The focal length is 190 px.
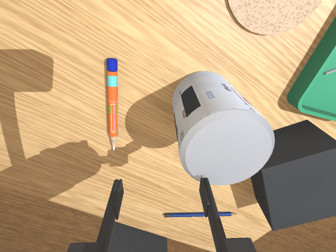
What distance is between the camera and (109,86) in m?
0.22

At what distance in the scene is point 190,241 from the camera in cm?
40.5

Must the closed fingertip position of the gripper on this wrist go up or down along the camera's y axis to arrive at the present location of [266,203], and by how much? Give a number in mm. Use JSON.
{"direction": "down", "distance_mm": 60}

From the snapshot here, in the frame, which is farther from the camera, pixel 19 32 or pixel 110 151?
pixel 110 151

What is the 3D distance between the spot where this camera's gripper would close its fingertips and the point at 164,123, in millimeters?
114

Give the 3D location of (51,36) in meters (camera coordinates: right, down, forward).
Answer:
(-0.121, -0.093, 0.198)

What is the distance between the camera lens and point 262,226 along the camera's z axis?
38.6cm

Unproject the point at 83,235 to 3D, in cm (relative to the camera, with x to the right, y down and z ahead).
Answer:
(-62.7, 80.6, 140.4)

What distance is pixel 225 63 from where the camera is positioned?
218 millimetres

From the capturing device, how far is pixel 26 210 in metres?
1.25

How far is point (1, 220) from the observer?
1.29 metres

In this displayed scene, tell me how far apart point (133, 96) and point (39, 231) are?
5.375 ft

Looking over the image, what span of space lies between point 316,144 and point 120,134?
0.798 ft

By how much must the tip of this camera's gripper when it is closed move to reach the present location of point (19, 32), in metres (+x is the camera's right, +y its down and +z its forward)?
(-0.147, -0.144, 0.042)

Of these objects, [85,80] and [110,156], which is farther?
[110,156]

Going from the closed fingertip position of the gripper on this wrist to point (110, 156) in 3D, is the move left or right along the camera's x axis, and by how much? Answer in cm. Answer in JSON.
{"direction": "left", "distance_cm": 8.0}

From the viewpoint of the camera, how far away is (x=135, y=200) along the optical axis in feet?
1.09

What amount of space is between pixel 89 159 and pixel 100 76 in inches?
5.13

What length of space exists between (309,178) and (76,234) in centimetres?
161.8

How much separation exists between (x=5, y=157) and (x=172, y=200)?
265 mm

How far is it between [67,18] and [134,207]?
299 mm

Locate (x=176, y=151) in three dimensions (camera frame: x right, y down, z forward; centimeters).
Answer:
(1.3, 3.8, 28.1)

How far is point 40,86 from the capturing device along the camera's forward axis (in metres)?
0.23

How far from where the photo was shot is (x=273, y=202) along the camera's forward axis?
0.827ft
